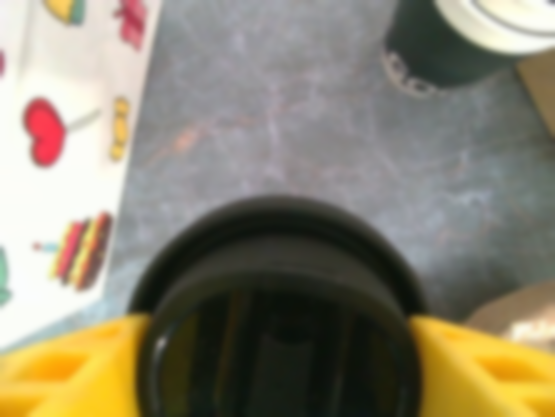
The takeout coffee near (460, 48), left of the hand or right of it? From what I can see, right.
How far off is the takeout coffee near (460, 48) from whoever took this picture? The takeout coffee near (460, 48) sits about 15.6 cm away.
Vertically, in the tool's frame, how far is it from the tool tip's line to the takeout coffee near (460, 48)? 7.0 cm up.
